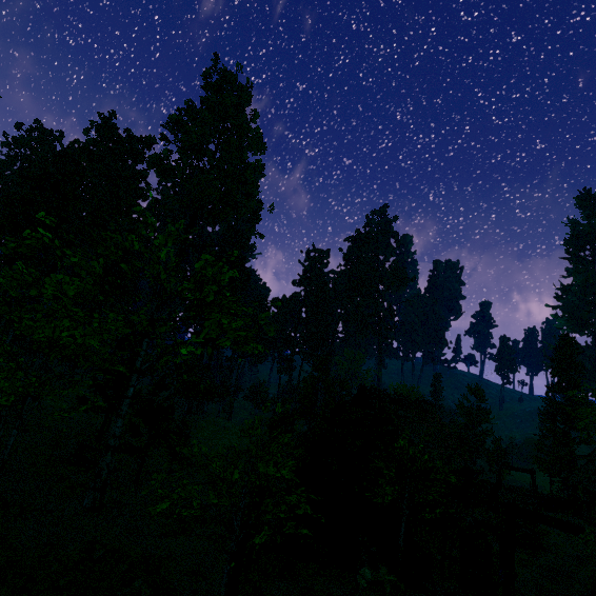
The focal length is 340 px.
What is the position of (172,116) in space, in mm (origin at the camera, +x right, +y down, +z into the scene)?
(-16174, -23445, 44654)

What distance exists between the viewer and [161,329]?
11.1 m

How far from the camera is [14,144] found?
180ft

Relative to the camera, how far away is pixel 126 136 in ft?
171

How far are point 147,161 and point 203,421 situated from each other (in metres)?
34.8

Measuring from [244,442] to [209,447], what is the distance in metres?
6.70

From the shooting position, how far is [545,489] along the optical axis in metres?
54.1

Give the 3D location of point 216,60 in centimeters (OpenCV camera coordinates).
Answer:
(-1317, -3860, 5601)

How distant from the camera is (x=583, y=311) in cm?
7462

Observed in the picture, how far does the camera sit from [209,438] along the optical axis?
123 ft

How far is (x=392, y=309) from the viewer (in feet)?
249

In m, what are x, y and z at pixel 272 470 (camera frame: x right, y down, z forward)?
(-0.57, 3.90, 7.60)

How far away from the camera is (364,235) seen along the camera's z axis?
75084mm

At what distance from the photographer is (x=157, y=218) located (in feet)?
228
